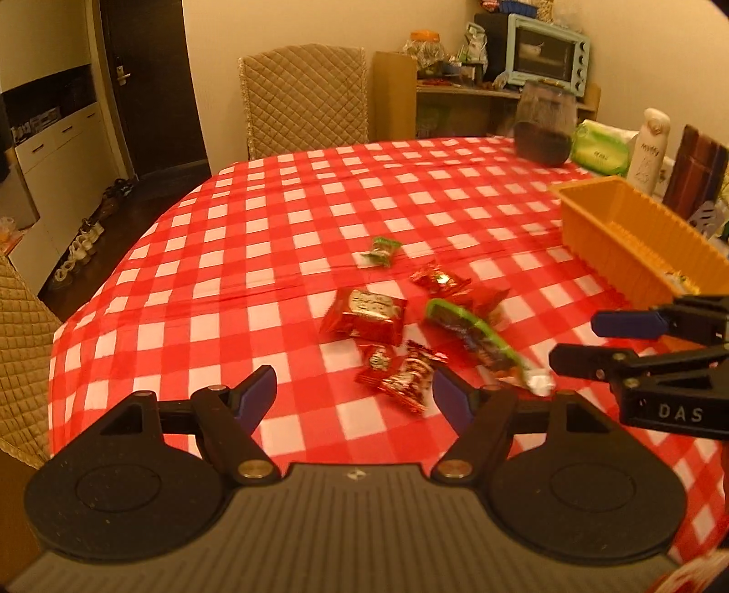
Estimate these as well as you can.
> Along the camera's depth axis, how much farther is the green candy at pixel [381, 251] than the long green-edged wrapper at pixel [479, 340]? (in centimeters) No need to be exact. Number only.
10
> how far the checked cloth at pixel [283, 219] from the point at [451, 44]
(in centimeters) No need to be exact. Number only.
128
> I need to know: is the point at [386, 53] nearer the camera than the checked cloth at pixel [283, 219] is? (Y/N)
N
